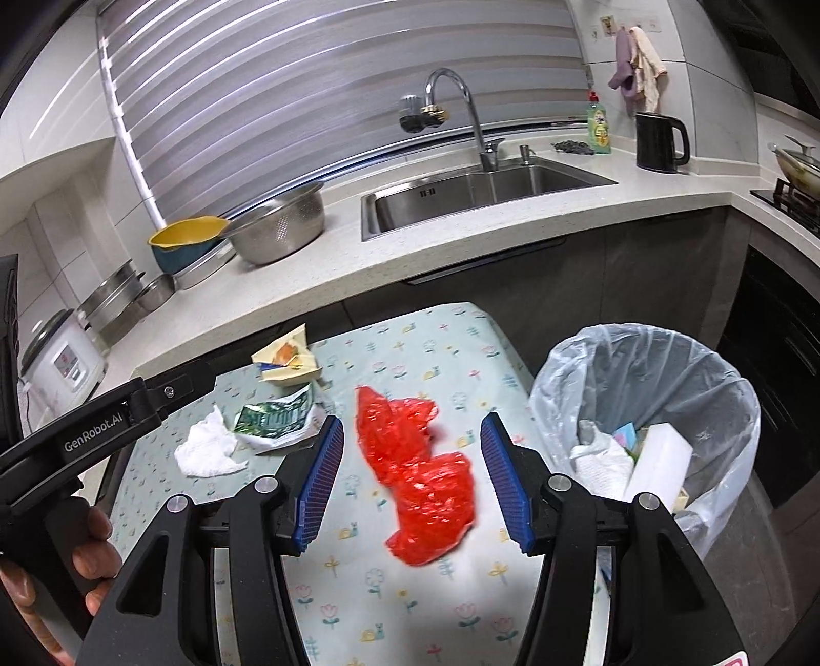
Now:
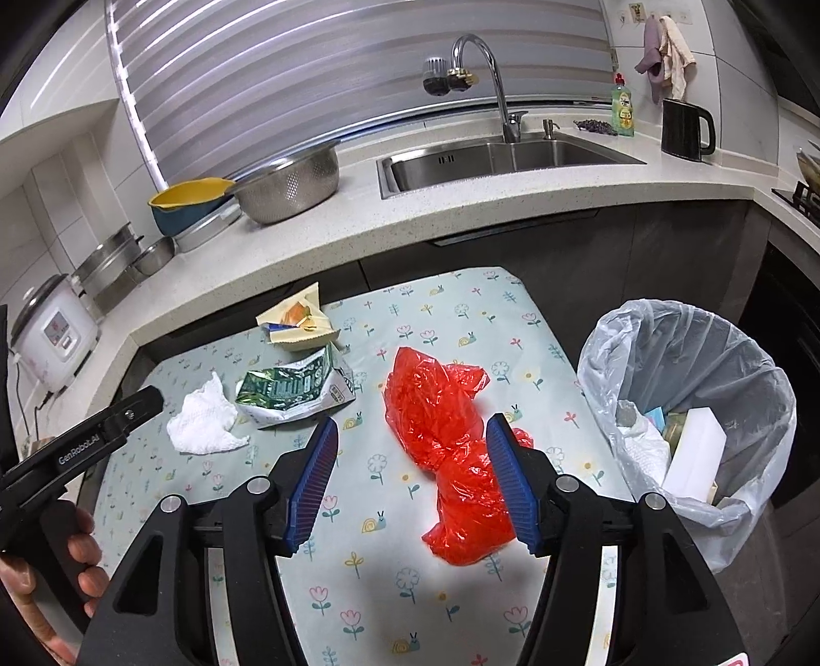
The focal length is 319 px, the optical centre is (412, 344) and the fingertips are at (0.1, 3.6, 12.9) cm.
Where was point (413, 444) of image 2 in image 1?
[374, 465]
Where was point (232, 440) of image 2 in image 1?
[233, 464]
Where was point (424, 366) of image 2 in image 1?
[377, 402]
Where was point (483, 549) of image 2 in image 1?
[431, 553]
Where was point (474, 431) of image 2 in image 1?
[422, 454]
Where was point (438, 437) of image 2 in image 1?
[393, 459]
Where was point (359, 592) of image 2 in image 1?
[336, 589]
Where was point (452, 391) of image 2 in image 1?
[402, 422]
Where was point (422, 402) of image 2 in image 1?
[377, 432]
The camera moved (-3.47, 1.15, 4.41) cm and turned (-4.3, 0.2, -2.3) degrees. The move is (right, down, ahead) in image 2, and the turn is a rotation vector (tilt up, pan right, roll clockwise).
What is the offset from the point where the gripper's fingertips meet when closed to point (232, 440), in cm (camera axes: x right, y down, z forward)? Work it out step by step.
In image 1: (233, 464)
Lens distortion: too large to triangulate
Depth by eye ≈ 28.1 cm
Right of the camera ≈ -18.5 cm
Down from the camera ≈ 9.9 cm
From the fingertips = (right, down, depth) - fingertips = (-18.5, 9.9, 28.1) - (0.1, 3.6, 12.9) = (-18.6, 6.3, 15.2) cm
Between the fingers? no
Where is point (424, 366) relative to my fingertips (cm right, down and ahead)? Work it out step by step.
In image 1: (377, 402)
Lens distortion: small
Without the rotation = (377, 402) rotated by (4.3, -0.2, 2.3) degrees = (374, 376)
Shift in x = 374 - 424 = -50 px
Pixels from centre = 374 - 412 = -38 px
Depth = (focal length * move right - pixels from centre * move ahead) / shift = (319 * (-3.47) - (-38) * 4.41) / (-50) = (-1106.93 - (-167.58)) / (-50) = -939.35 / (-50) = 18.8 cm
Right of the camera = (x - centre x) * depth / focal length = (424 - 412) * 18.8 / 319 = 0.7 cm
Down from the camera = (y - centre y) * depth / focal length = (366 - 344) * 18.8 / 319 = 1.3 cm
From the fingertips = (right, down, depth) - fingertips = (0.7, 1.3, 18.8) - (0.1, 3.6, 12.9) = (0.6, -2.3, 5.9) cm
Between the fingers? no
